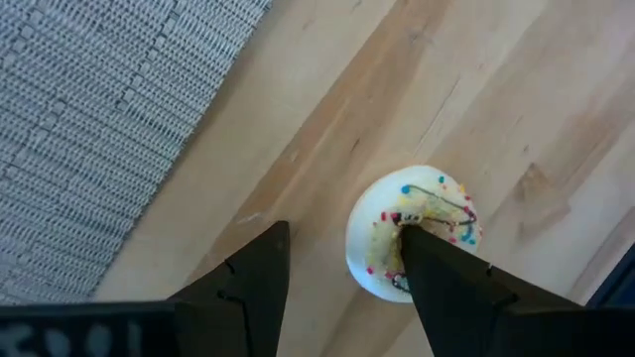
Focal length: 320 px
1. i need the depth for pixel column 23, row 276
I need it in m. A rough figure will do.
0.09
2. Guess how far pixel column 338, row 85 is from the lens. I need it in m. A rough figure will do.
0.10
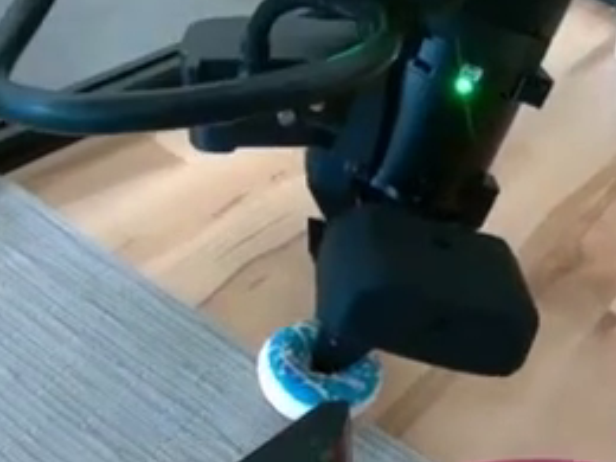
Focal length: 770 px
3. i need the depth for pixel column 254, row 143
I need it in m. A rough figure will do.
0.26
4. Guess how far pixel column 311, row 366 is from the lens. I need it in m. A rough figure will do.
0.31
